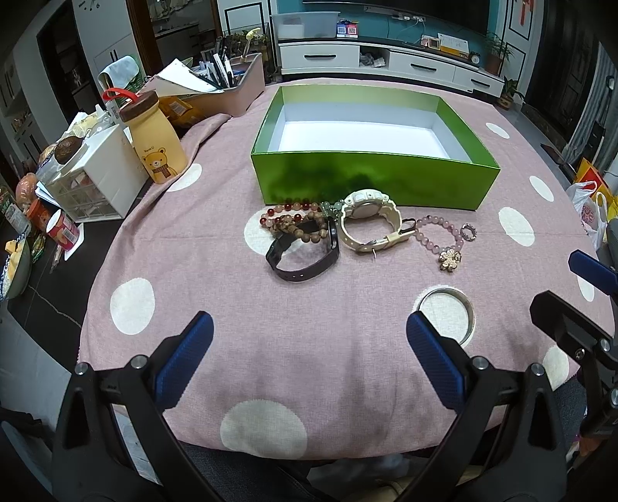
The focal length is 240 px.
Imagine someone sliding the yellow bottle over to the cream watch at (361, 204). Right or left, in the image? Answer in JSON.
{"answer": "right"}
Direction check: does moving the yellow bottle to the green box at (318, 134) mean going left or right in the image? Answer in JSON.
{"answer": "right"}
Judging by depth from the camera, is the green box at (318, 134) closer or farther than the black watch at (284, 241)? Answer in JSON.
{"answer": "farther"}
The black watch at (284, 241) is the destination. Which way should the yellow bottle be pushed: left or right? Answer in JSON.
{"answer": "right"}
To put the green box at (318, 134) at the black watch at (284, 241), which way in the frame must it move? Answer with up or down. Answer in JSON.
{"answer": "down"}
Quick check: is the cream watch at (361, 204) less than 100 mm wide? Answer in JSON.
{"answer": true}
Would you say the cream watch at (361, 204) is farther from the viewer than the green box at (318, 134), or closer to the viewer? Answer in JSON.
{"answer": "closer"}
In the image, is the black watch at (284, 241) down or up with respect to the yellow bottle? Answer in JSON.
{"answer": "down"}
